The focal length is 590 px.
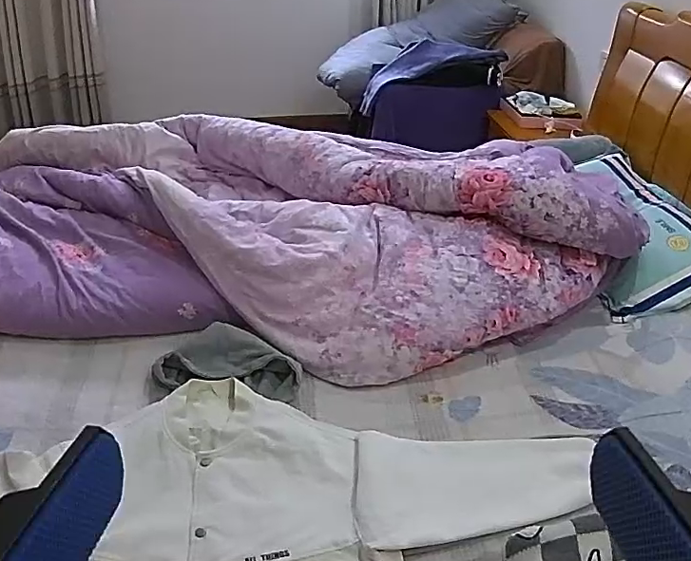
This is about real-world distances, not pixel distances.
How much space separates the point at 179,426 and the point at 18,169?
972mm

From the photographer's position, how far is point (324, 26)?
3.097m

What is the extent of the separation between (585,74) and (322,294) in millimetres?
1694

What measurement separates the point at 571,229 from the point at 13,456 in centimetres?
104.8

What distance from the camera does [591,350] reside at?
41.85 inches

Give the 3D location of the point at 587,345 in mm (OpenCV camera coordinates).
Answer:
(471, 129, 1074)

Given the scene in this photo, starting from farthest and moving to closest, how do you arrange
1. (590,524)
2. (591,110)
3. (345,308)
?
(591,110) → (345,308) → (590,524)

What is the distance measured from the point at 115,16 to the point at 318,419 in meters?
2.863

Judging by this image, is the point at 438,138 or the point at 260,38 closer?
the point at 438,138

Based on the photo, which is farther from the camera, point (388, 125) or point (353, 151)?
point (388, 125)

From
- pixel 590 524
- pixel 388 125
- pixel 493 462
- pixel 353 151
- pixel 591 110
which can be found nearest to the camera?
pixel 590 524

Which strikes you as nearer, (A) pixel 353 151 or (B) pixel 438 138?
(A) pixel 353 151

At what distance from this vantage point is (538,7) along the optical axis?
2.429 metres

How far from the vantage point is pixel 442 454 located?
85.1 cm

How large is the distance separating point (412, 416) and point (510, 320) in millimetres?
257

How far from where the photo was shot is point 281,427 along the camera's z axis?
0.871 meters

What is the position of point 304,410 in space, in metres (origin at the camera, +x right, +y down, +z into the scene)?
(-0.066, 0.210, 0.933)

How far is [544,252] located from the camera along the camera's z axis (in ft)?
3.532

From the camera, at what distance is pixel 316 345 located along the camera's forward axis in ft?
3.288

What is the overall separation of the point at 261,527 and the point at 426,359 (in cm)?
41.1

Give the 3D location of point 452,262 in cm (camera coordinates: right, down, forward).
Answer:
(19.5, -3.3, 105.6)

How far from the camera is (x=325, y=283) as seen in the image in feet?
3.438

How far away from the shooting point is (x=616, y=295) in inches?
45.68
